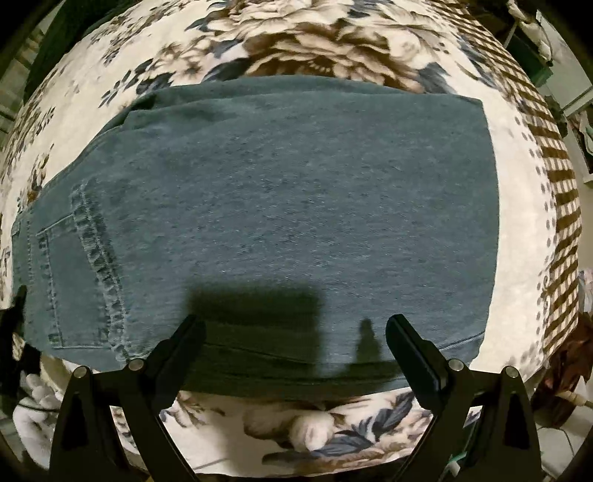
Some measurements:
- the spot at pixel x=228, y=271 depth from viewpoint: 158 millimetres
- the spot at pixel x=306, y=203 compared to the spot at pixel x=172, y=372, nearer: the spot at pixel x=172, y=372
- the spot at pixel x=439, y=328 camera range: 155 millimetres
